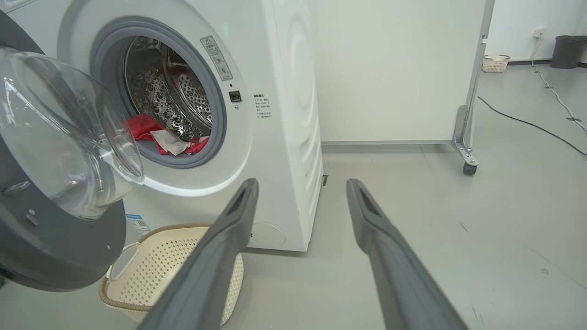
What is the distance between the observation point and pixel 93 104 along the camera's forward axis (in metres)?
0.345

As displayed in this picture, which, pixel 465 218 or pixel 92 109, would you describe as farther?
pixel 465 218

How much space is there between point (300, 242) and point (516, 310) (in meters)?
0.456

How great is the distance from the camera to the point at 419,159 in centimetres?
94.4

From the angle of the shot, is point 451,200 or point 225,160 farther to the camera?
point 451,200

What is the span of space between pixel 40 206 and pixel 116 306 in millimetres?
268

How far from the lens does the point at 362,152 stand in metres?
1.070

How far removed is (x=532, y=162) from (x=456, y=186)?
350 mm

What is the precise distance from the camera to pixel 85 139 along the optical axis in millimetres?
306

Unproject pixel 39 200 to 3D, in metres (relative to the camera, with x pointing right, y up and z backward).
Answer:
(-0.292, -0.022, -0.247)

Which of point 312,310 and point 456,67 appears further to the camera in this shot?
point 456,67

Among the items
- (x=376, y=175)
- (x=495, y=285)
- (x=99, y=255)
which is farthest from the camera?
(x=376, y=175)

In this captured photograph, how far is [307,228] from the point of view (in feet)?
1.980

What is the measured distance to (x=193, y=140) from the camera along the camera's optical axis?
635mm

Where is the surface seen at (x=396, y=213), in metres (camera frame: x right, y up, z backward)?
(0.323, -0.098, -0.693)

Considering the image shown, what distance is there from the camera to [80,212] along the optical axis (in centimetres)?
30.5

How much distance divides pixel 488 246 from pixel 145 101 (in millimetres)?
971

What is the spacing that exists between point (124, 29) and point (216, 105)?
196 mm

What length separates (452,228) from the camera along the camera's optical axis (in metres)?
0.606

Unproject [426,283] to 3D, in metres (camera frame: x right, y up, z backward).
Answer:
(0.037, -0.028, -0.061)

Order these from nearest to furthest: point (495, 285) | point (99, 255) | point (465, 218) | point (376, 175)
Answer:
point (99, 255), point (495, 285), point (465, 218), point (376, 175)

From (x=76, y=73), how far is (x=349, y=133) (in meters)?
0.859

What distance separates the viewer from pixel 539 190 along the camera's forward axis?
2.189ft
